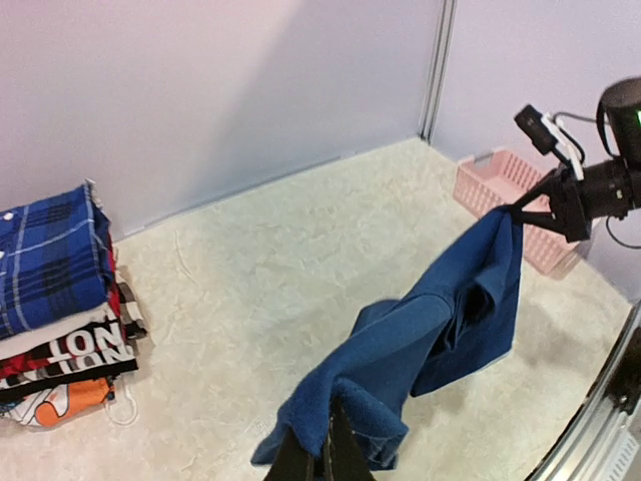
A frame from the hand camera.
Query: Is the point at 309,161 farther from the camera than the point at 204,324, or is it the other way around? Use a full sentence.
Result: Comparing the point at 309,161 with the point at 204,324, the object at greater depth is the point at 309,161.
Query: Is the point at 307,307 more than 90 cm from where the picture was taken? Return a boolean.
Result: false
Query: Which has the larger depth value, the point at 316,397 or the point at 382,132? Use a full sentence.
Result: Of the point at 316,397 and the point at 382,132, the one with the larger depth is the point at 382,132.
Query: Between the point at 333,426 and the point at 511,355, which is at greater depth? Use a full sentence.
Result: In terms of distance to the camera, between the point at 333,426 and the point at 511,355 the larger belongs to the point at 511,355.
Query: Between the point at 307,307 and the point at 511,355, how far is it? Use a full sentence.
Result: Taking depth into account, the point at 511,355 and the point at 307,307 are 32.2 cm apart.
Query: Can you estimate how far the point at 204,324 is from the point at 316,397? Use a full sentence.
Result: The point at 316,397 and the point at 204,324 sit about 43.6 cm from each other.
